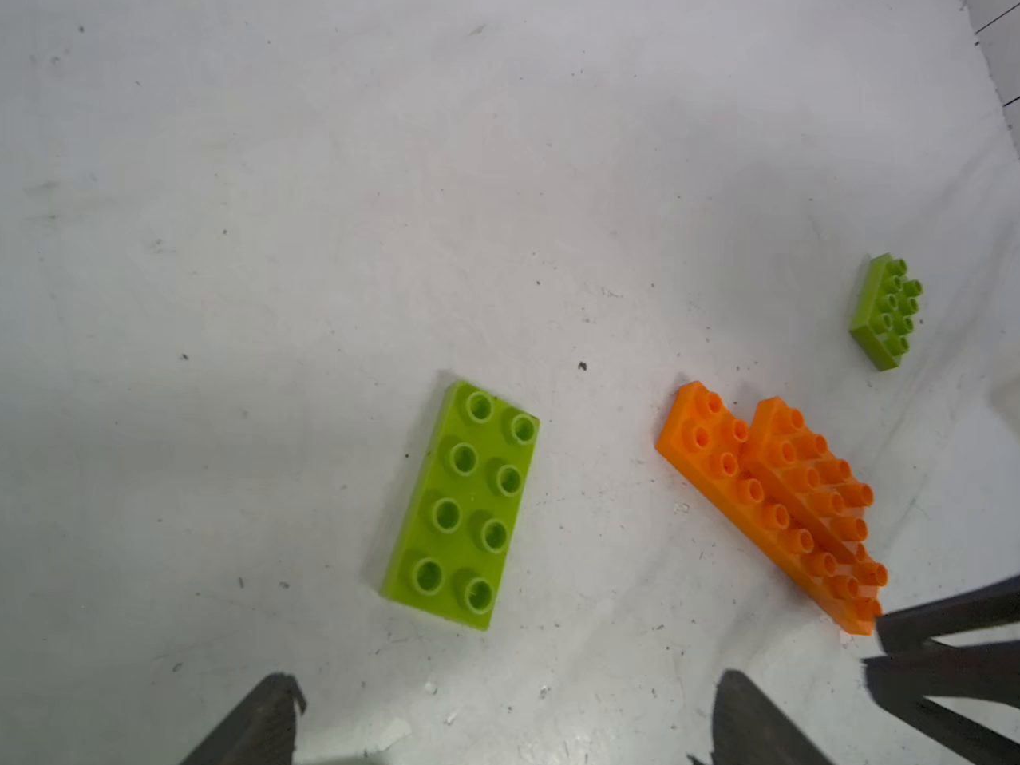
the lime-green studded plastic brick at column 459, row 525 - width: 0.032 m
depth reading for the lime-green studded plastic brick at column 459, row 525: 0.150 m
